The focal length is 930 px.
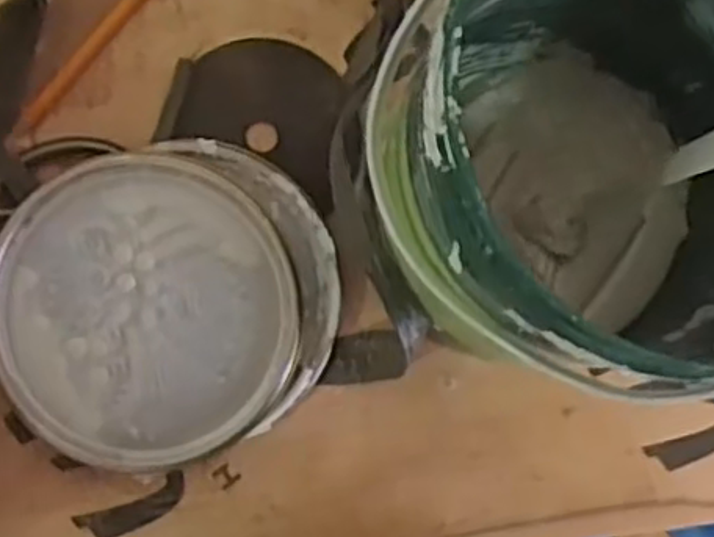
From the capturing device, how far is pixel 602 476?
49.3cm

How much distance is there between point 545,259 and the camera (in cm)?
45.7

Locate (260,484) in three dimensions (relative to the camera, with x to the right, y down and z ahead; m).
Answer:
(-0.049, 0.111, 0.471)

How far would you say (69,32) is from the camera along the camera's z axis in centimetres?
48.0

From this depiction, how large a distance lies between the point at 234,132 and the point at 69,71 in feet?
0.297

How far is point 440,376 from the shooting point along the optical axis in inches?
19.13

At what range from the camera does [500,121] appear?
468 millimetres

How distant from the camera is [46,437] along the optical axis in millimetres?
445

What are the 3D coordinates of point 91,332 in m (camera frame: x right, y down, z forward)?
(-0.129, 0.031, 0.446)

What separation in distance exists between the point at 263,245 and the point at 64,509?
167 millimetres

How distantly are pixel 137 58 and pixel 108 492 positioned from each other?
224mm

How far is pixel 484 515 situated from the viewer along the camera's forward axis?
0.484m

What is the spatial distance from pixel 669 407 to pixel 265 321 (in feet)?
0.725

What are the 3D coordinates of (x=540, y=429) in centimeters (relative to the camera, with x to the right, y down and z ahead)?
(9.7, 8.5, 49.2)

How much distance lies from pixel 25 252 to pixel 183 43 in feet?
0.450

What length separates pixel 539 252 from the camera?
455 millimetres

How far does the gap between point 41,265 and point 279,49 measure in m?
0.167

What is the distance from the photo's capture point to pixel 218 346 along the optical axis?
1.490 feet
